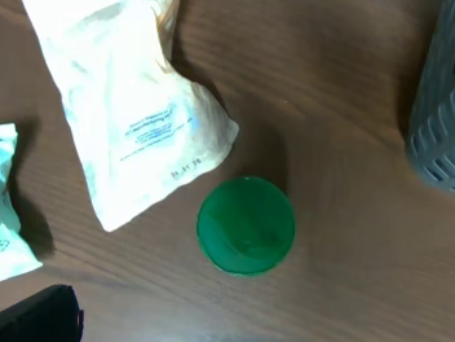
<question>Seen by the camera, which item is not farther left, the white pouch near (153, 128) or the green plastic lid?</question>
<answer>The green plastic lid</answer>
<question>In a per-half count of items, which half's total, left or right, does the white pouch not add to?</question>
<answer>Right</answer>
